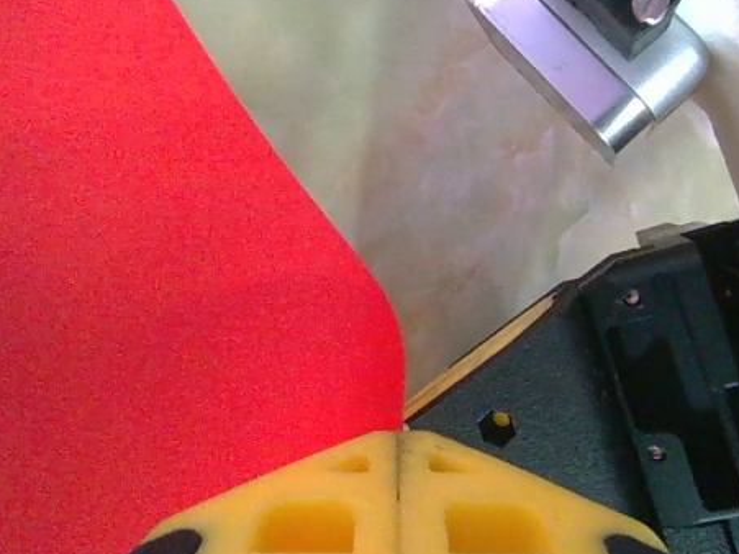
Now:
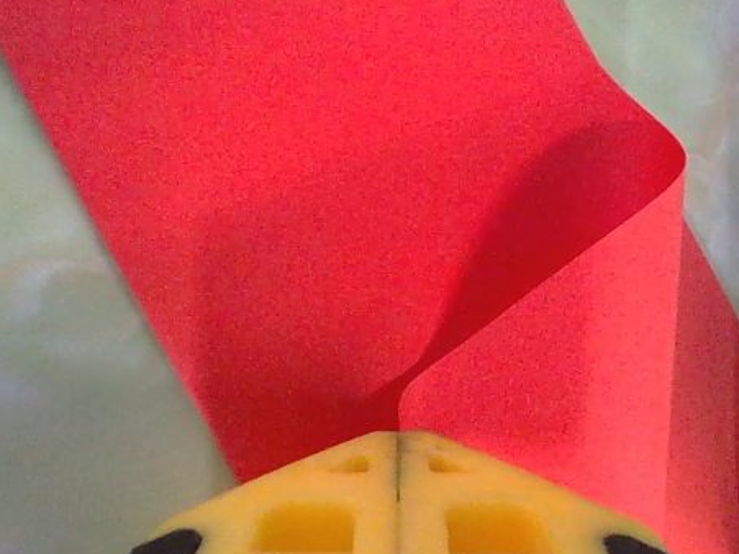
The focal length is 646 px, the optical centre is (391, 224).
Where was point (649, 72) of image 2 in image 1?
[378, 47]
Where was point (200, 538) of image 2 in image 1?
on the gripper
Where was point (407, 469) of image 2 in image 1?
on the gripper
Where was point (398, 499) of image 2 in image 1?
on the gripper
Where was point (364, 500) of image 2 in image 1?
on the gripper
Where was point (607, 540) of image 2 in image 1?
on the gripper
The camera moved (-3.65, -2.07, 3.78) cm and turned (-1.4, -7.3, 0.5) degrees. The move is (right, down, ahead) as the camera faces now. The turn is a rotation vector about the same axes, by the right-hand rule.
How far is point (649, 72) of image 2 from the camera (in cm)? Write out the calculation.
In image 1: (378, 47)
Lens distortion: small
Corrected for the turn = (378, 47) rotated by (1.4, 7.3, -0.5) degrees = (459, 29)
Parallax in x = 459 - 649 = -190 px
Pixels from centre = 459 - 391 = 68 px
Depth = (focal length * move right - pixels from centre * move ahead) / parallax = (646 * (-3.65) - 68 * 3.78) / (-190) = (-2357.9 - 257.04) / (-190) = -2614.94 / (-190) = 13.8 cm
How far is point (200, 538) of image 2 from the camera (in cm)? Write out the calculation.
In image 1: it moves with the camera, so can't triangulate
Estimated depth ~ 6.3 cm
